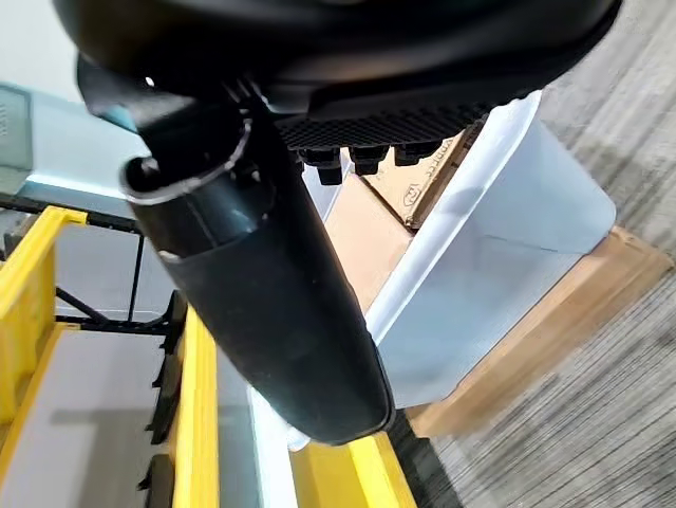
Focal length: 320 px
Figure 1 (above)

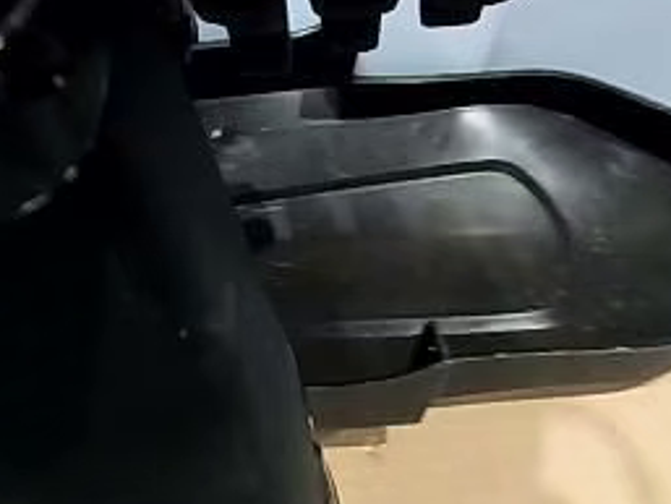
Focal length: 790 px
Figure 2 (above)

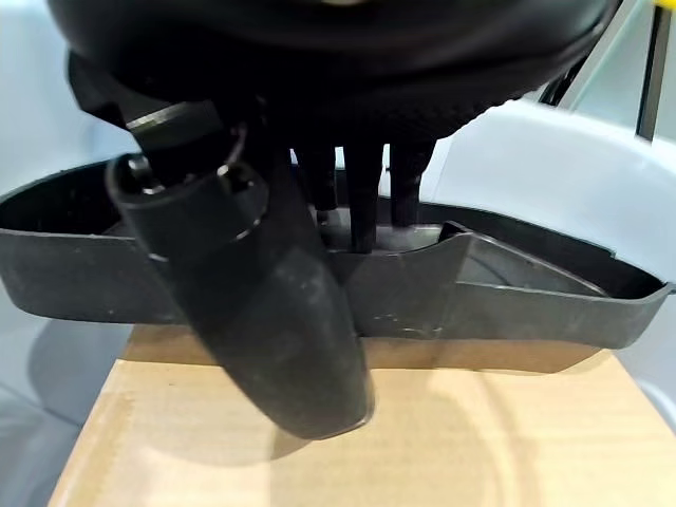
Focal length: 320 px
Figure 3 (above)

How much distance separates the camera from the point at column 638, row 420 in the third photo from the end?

499 millimetres

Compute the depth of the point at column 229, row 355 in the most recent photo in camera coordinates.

69 millimetres

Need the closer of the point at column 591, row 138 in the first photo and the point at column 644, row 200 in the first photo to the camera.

The point at column 644, row 200 in the first photo

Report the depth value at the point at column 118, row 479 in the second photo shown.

70 millimetres

